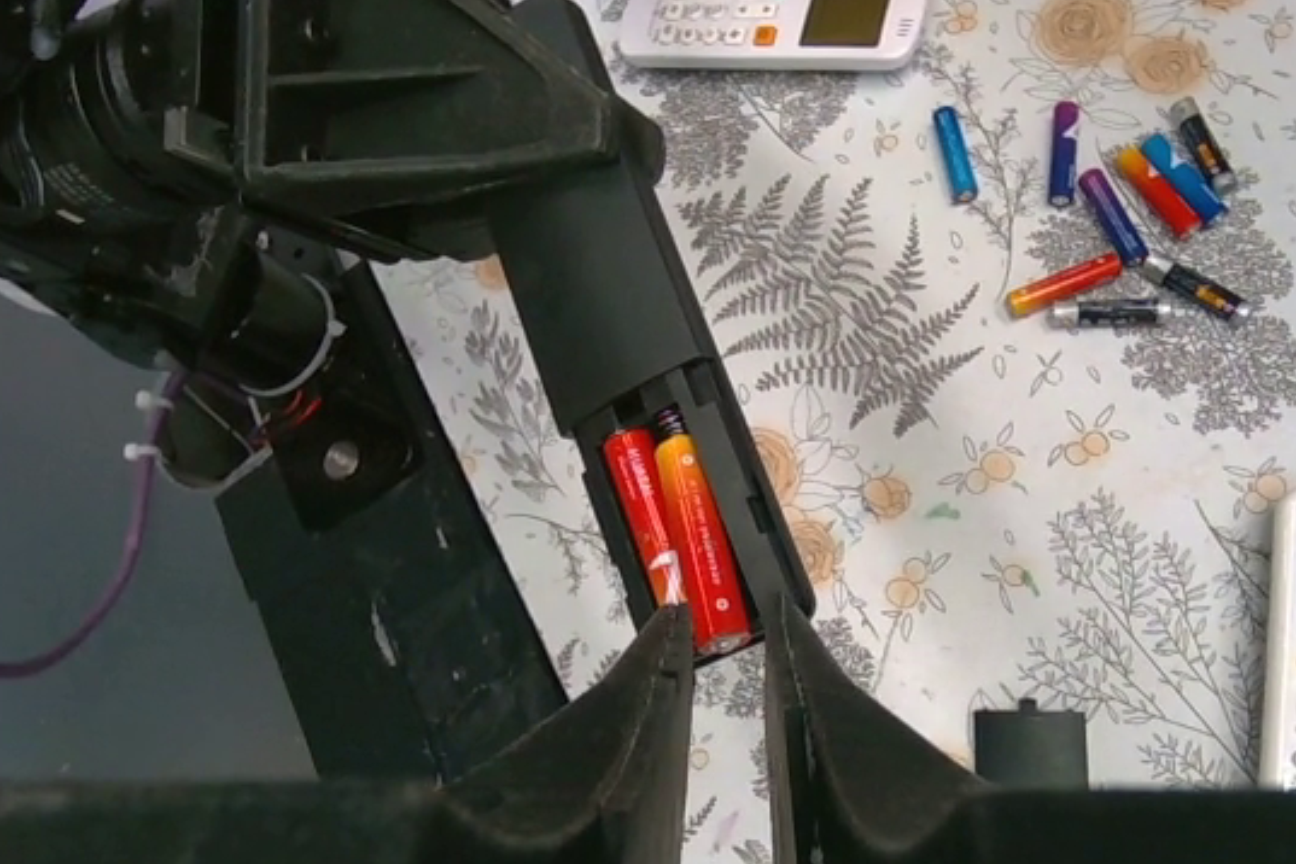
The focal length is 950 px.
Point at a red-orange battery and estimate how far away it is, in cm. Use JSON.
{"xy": [713, 578], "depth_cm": 17.9}
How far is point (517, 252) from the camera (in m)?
0.21
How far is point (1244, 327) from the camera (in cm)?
34.9
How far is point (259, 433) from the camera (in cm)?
48.1
